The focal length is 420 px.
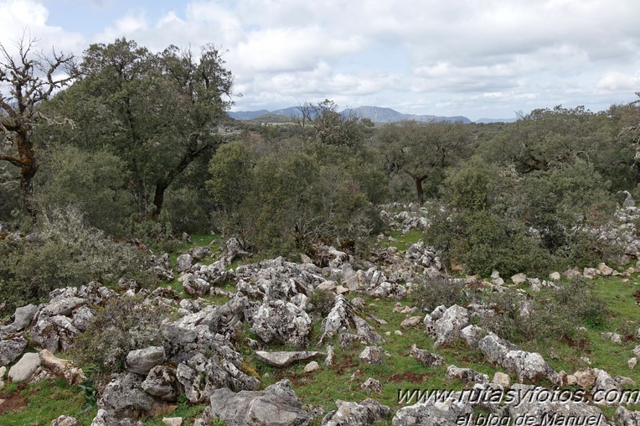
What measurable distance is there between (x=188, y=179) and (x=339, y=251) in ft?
42.2

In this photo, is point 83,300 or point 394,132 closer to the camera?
point 83,300

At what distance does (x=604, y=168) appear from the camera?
34.7 meters

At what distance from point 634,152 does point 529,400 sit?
1381 inches

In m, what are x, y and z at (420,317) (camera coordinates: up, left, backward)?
(-2.78, -2.70, -11.13)

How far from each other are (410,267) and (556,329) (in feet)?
25.1

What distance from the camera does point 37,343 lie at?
9.55 metres

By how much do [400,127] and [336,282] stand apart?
104 feet

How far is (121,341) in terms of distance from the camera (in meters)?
7.87

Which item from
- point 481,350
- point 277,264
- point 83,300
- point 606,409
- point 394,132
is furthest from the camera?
point 394,132

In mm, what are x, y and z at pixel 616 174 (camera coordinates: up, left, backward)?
(3373, -25595, -35973)

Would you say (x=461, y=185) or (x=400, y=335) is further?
(x=461, y=185)

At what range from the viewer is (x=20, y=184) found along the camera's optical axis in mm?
18016

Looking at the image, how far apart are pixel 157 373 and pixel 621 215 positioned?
26.6 m

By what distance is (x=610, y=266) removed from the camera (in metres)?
15.9

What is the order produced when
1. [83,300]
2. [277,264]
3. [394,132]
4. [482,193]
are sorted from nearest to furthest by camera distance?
[83,300] < [277,264] < [482,193] < [394,132]

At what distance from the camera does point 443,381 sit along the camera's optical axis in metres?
7.96

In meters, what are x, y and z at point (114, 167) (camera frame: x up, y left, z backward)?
(2.12, 9.55, -19.20)

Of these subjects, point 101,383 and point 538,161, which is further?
point 538,161

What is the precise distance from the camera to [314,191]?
19.9 meters

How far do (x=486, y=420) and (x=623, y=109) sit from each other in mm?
45997

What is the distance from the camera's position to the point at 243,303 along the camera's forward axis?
419 inches

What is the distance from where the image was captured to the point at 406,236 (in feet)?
81.1
